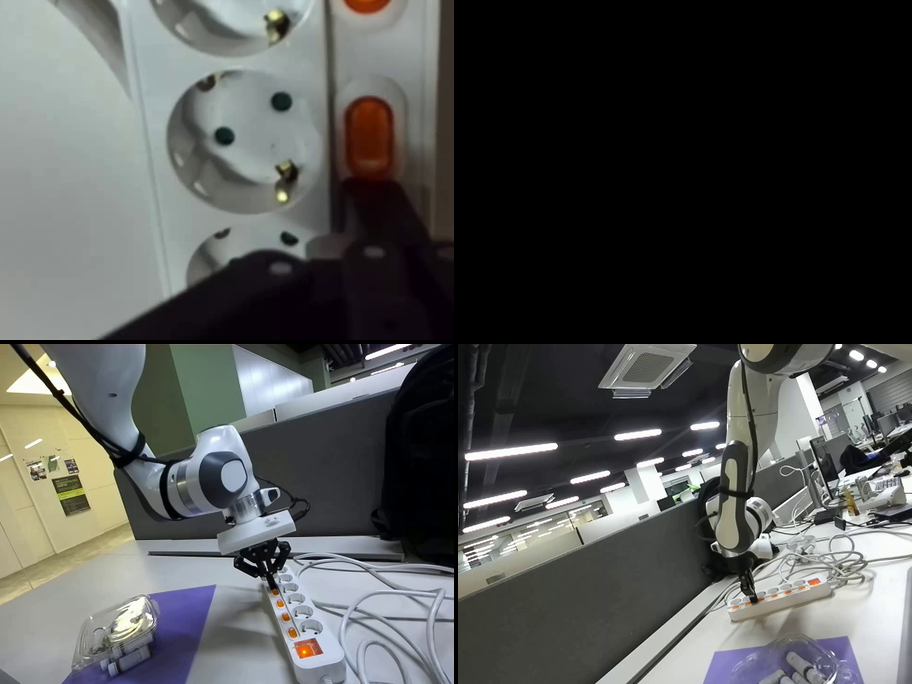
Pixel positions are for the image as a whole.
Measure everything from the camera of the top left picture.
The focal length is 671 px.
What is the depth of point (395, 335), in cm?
9.5
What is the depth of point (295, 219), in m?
0.17
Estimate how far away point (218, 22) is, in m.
0.16
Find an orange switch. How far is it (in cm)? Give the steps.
Position in the image: (370, 136)
Edges: (367, 96), (371, 178)
Apparent size = √((371 − 367)² + (178 − 96)²) = 82 px
Physical size ≈ 2.1 cm
Distance from the camera = focal length × physical size ÷ apparent size = 671 × 2.1 ÷ 82 = 17.2 cm
